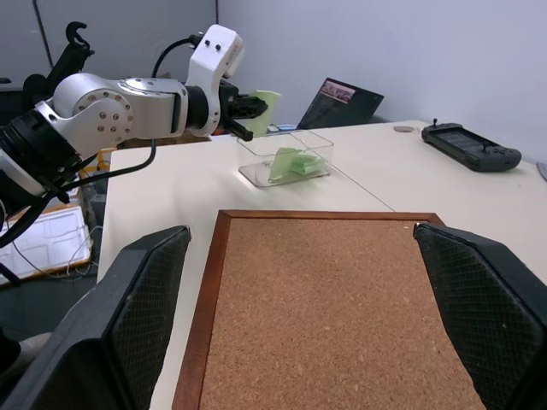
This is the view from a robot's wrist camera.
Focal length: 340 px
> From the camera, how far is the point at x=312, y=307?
It's 0.300 m away.
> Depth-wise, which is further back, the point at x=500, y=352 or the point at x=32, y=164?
The point at x=32, y=164 is more distant.
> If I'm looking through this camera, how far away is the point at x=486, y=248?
Somewhere near 0.074 m.
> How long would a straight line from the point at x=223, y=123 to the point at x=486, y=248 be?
~0.364 m
